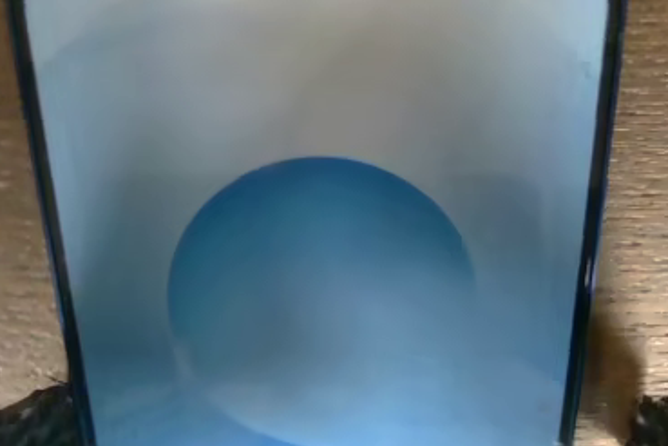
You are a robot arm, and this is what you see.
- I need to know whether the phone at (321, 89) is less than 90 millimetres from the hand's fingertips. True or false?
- true
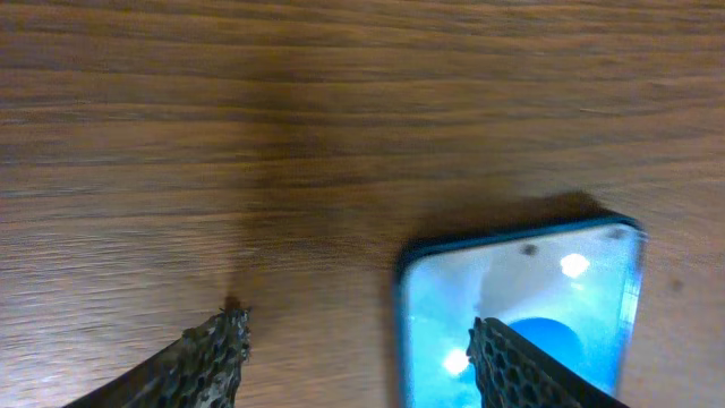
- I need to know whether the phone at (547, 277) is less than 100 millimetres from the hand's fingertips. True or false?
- true
